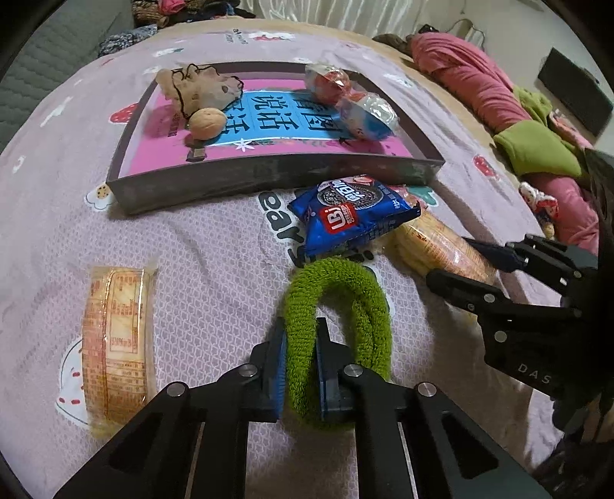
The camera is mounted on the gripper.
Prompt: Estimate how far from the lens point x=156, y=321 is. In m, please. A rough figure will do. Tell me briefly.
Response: From where the picture was taken, point x=156, y=321 is about 0.11 m away.

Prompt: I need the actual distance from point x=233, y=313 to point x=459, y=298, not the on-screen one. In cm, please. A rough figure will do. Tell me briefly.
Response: The distance separating point x=233, y=313 and point x=459, y=298 is roughly 13 cm.

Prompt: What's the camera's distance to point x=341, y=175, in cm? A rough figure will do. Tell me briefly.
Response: In this image, the depth of point x=341, y=175 is roughly 18 cm.

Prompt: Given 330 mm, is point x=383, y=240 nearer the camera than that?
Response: yep

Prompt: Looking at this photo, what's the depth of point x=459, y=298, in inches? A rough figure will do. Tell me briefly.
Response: From where the picture was taken, point x=459, y=298 is about 5 in away.

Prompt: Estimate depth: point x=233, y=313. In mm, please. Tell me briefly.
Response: The z-distance from the camera to point x=233, y=313 is 122 mm.

